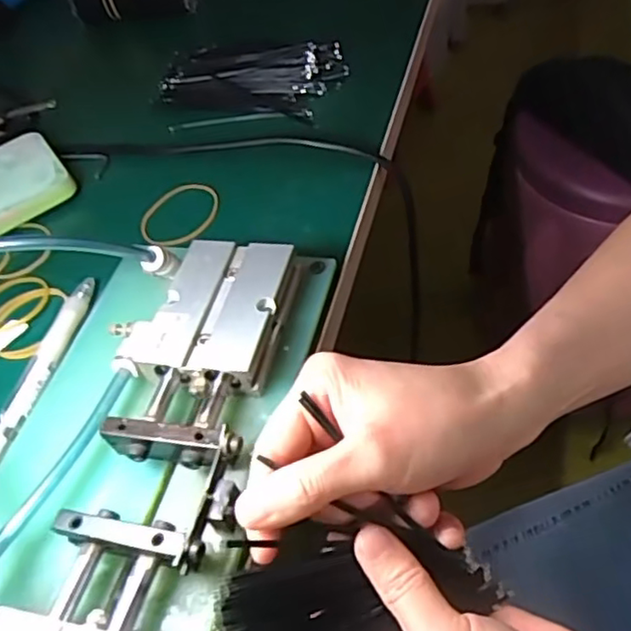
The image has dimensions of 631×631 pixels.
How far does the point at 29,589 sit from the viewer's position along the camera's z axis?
0.262m

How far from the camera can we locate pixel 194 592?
0.244 meters

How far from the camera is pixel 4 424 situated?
0.311 meters

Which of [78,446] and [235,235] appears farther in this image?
[235,235]

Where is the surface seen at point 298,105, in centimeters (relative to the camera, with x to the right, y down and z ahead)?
(-1.0, -14.3, 44.0)

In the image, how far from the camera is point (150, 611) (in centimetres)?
24.4

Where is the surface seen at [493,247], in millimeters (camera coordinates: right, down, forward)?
(276, -103, 962)

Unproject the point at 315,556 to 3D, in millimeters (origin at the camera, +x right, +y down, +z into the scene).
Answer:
(1, 88, 235)

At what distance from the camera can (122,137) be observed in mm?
461

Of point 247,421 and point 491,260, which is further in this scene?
point 491,260

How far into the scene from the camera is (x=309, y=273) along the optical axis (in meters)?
0.333

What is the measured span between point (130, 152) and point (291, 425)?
272 millimetres

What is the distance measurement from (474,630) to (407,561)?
0.033 m

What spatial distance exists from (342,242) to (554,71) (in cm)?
50.2

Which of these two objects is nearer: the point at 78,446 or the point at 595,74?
the point at 78,446

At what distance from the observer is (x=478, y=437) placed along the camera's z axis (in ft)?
0.786

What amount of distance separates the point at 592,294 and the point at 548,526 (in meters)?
0.235

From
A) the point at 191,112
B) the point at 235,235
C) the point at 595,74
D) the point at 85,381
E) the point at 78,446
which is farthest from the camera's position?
the point at 595,74

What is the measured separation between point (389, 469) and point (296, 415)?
4.4 centimetres

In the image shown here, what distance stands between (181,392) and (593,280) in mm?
196

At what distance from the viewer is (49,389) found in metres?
0.322

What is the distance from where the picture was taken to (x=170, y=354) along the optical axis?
29.1 cm

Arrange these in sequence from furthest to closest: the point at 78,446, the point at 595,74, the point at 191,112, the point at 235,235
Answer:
the point at 595,74 → the point at 191,112 → the point at 235,235 → the point at 78,446
